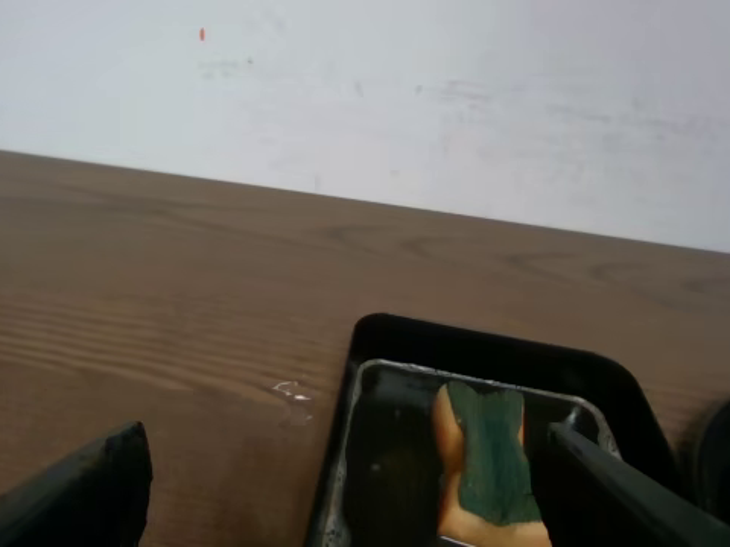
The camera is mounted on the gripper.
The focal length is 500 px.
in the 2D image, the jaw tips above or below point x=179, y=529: above
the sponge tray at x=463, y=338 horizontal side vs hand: right
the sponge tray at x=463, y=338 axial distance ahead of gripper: 215 millimeters
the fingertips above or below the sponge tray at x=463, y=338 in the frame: below
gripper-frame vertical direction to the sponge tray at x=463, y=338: down
